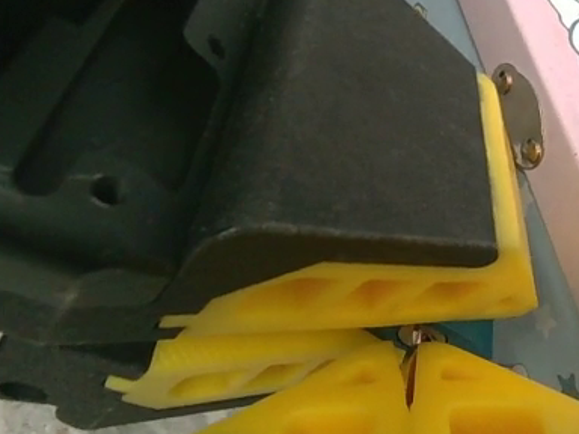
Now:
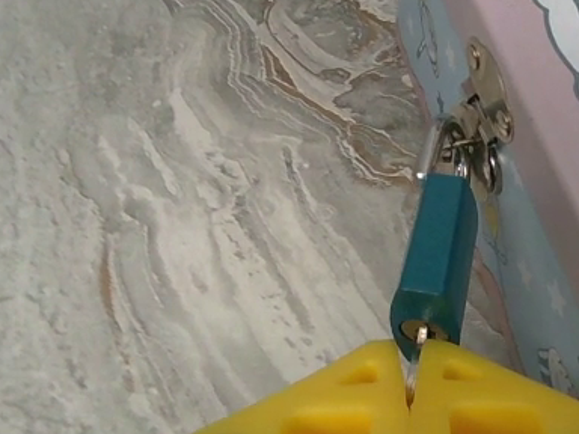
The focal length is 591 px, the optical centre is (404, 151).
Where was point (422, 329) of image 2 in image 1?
moved
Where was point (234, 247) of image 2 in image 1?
hidden
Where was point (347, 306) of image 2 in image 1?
hidden
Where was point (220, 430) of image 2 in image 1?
on the gripper
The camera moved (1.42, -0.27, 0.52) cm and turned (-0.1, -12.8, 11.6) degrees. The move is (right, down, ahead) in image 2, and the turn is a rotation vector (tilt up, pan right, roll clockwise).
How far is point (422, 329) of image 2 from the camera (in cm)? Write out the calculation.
In image 1: it moved, so can't triangulate
Depth ≈ 9.2 cm
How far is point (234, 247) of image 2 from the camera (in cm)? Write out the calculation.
In image 1: hidden, so can't triangulate
Depth ≈ 15.9 cm
